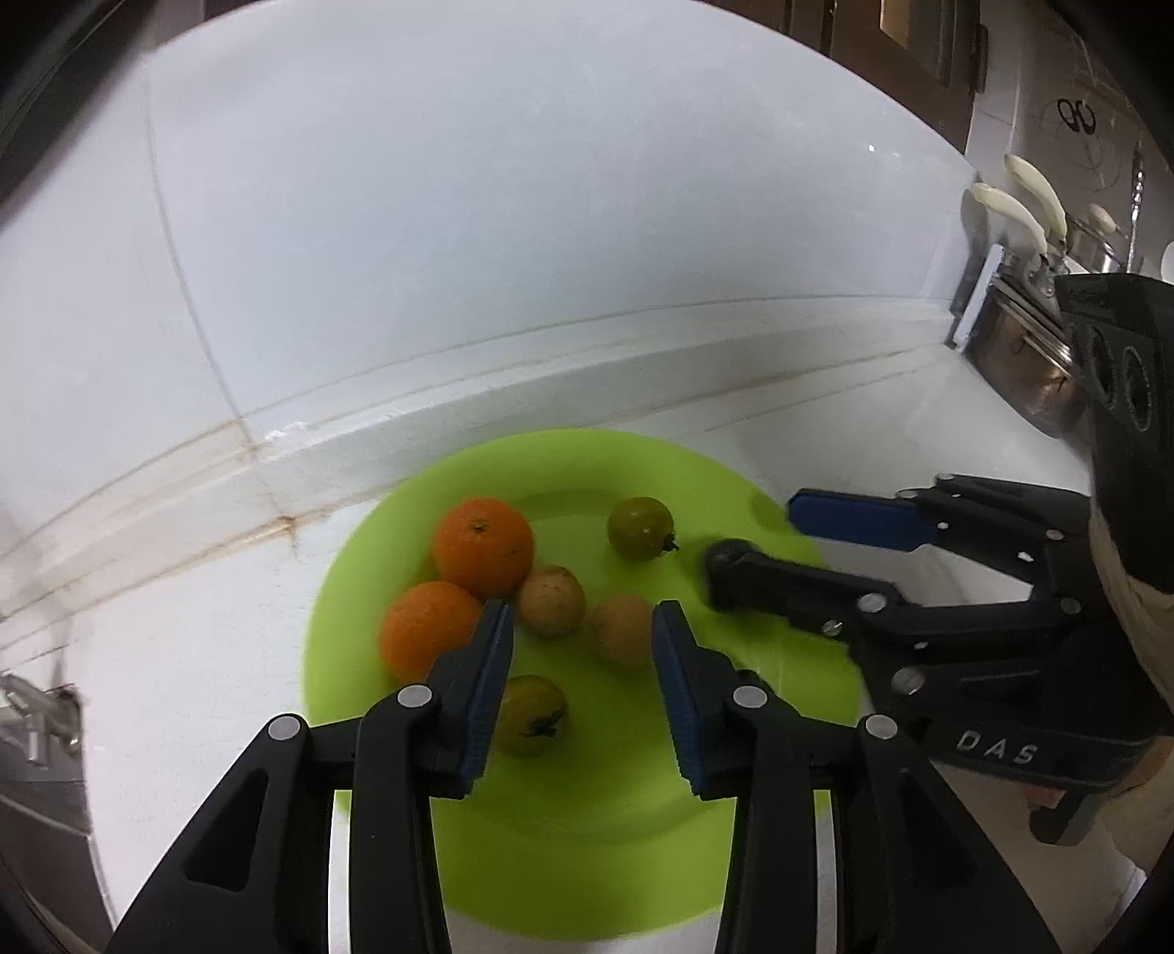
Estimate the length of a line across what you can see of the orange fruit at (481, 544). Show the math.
Physical size: about 4.0 cm
Edge pixels: (439, 522), (530, 570)
Apparent size = sqrt((530 - 439)^2 + (570 - 522)^2) = 103 px
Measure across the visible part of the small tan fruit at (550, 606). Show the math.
Physical size: about 2.7 cm
Edge pixels: (550, 566), (550, 637)
Apparent size = 637 - 566 = 71 px
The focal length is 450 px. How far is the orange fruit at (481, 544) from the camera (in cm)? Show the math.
Distance from the camera = focal length * physical size / apparent size = 450 * 4.0 / 103 = 17.5 cm
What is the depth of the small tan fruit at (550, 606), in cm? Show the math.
Distance from the camera = focal length * physical size / apparent size = 450 * 2.7 / 71 = 17.1 cm
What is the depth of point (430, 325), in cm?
18.8
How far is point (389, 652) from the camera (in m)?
0.136
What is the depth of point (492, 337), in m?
0.209
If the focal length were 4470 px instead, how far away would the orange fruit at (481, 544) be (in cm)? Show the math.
Distance from the camera = focal length * physical size / apparent size = 4470 * 4.0 / 103 = 173.6 cm
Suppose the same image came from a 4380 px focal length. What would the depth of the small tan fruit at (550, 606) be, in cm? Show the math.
Distance from the camera = focal length * physical size / apparent size = 4380 * 2.7 / 71 = 166.6 cm
